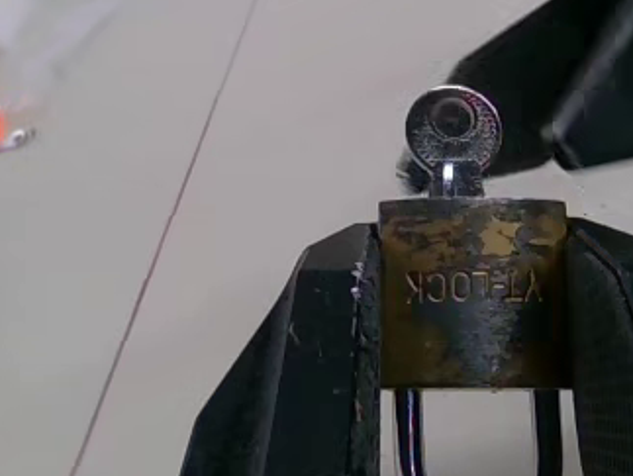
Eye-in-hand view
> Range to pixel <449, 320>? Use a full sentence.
Pixel <449, 320> lies at roughly 9.3 centimetres from the camera.
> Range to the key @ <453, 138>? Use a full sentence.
The key @ <453, 138> lies at roughly 10.1 centimetres from the camera.
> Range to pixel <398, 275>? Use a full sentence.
Pixel <398, 275> lies at roughly 9.4 centimetres from the camera.
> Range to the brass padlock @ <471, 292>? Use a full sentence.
The brass padlock @ <471, 292> lies at roughly 9.2 centimetres from the camera.
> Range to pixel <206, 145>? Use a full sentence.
Pixel <206, 145> lies at roughly 39.9 centimetres from the camera.
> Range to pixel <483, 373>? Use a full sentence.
Pixel <483, 373> lies at roughly 9.2 centimetres from the camera.
